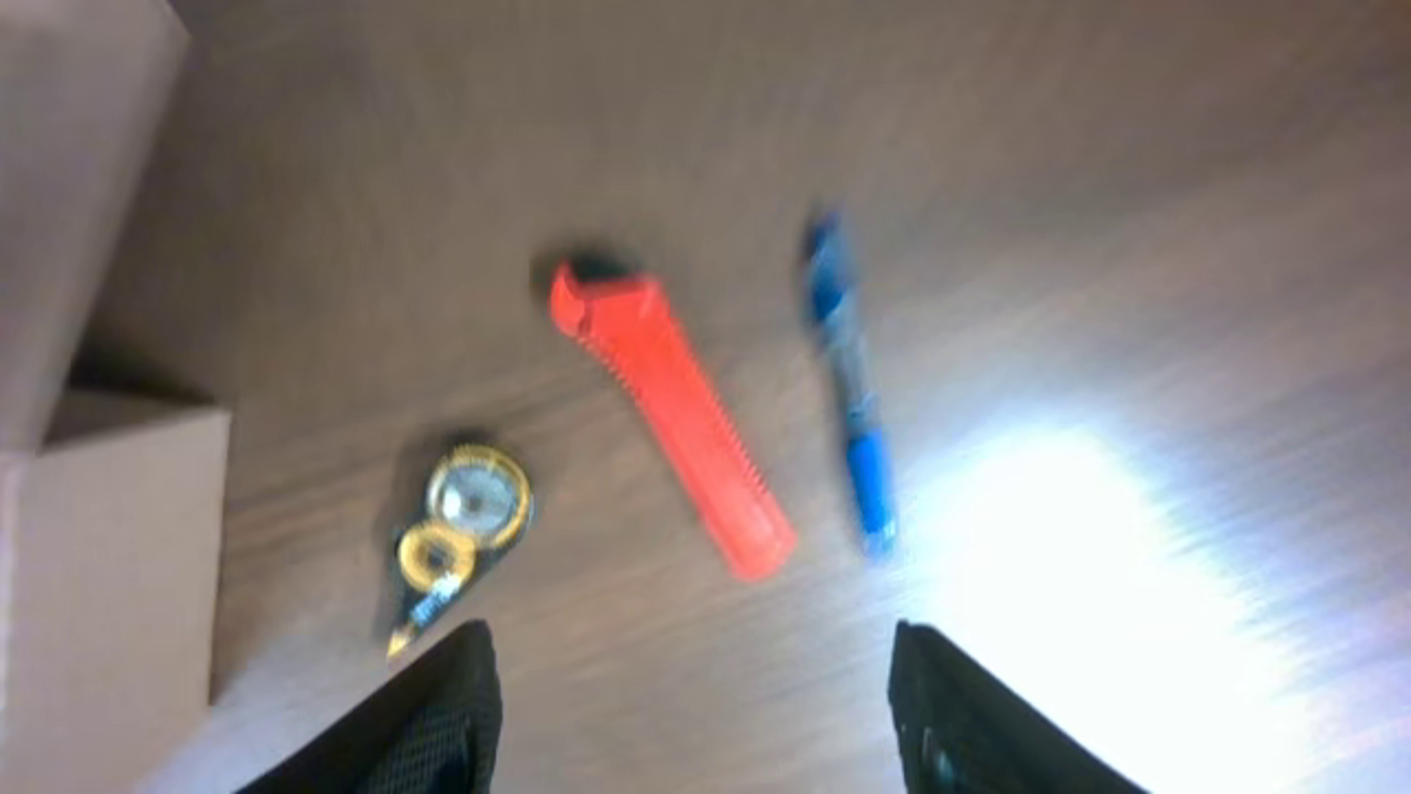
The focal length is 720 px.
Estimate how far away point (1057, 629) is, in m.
0.321
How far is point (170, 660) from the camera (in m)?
0.262
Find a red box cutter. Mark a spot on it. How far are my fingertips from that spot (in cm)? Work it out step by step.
Where the fingertips would meet: pixel (697, 658), depth ≈ 9.5 cm
Red box cutter: pixel (609, 312), depth ≈ 27.3 cm
Ahead = object depth − fingertip depth = 27.3 − 9.5 = 17.8 cm
Right of the fingertips ≈ -3.4 cm
Down from the fingertips ≈ -6.6 cm
Distance = √(ahead² + right² + down²) = √(17.8² + (-3.4)² + (-6.6)²) = 19.3 cm
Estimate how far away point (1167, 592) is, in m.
0.323
